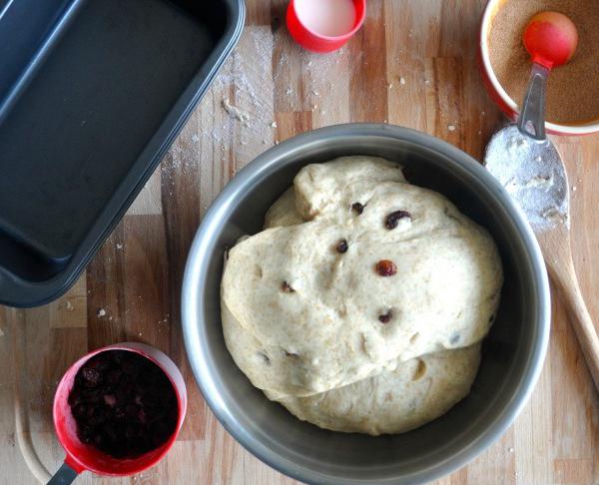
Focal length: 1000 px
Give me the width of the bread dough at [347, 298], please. My estimate is 6.9 inches.
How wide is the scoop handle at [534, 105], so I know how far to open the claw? About 0.6 inches, judging by the image.
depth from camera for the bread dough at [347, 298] Around 24.0 inches.
